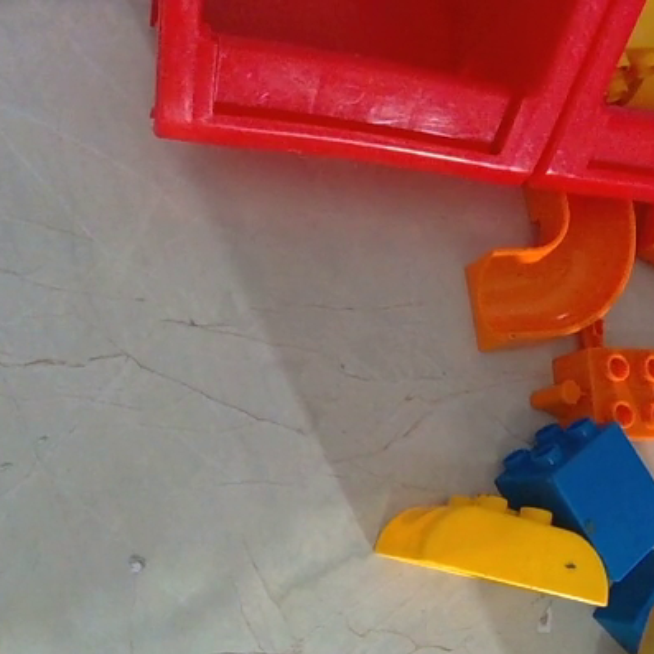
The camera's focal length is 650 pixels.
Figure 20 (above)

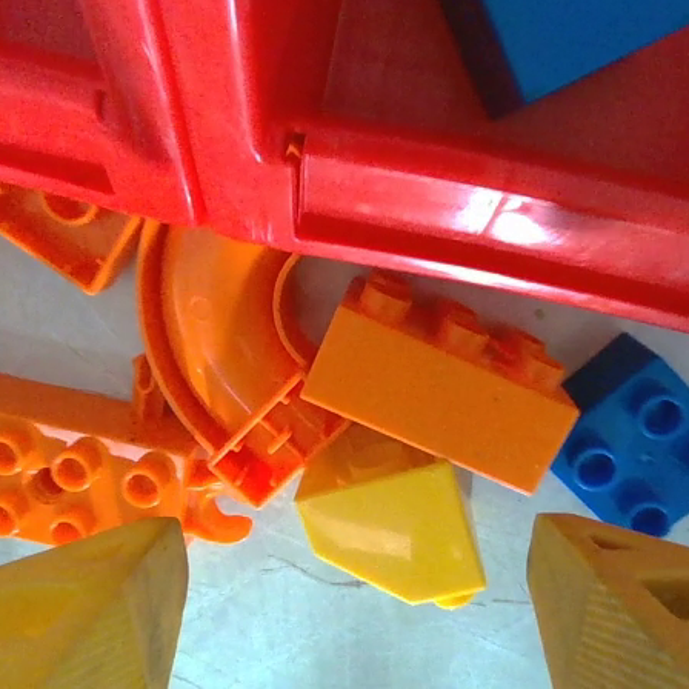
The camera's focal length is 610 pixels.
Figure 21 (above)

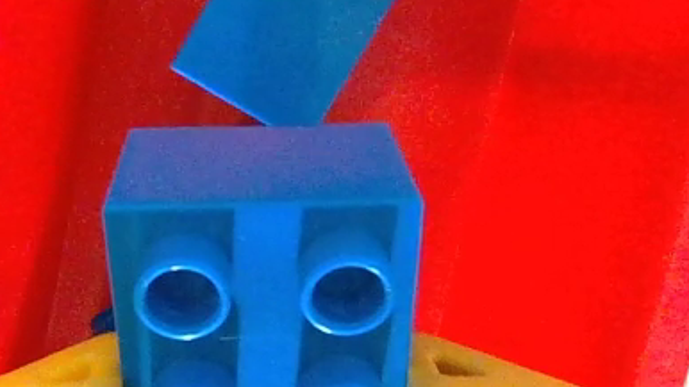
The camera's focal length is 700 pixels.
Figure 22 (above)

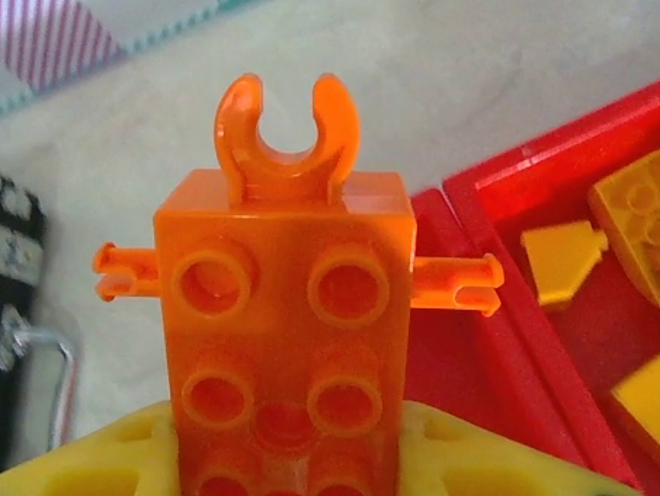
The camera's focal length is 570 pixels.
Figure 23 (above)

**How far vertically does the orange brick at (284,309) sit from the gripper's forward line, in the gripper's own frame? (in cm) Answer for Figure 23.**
Just 3.0 centimeters up.

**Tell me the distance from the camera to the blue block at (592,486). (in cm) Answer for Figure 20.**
Looks like 19.5 centimeters.

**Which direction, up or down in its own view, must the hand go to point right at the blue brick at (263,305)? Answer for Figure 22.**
Camera frame says up.

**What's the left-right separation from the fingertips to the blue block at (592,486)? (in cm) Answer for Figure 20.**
8.5 centimeters to the right, more or less.

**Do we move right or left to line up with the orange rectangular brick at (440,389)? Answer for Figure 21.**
Right for the orange rectangular brick at (440,389).

